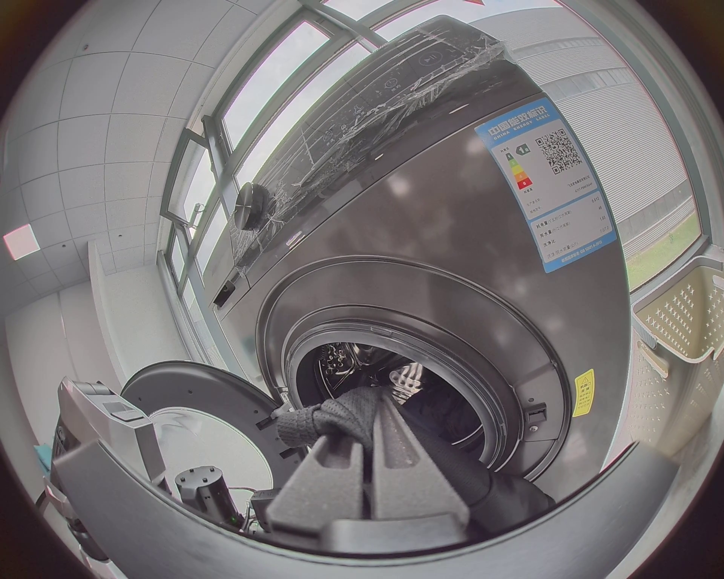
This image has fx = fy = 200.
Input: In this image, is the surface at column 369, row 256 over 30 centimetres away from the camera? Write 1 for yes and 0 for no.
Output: 0
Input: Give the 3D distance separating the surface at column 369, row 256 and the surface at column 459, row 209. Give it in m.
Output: About 0.080 metres
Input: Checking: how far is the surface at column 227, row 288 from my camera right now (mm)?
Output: About 295 millimetres
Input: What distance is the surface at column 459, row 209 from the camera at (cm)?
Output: About 12.1 centimetres
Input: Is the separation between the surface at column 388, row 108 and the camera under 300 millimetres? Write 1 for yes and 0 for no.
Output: 1
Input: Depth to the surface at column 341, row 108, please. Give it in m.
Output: About 0.134 metres
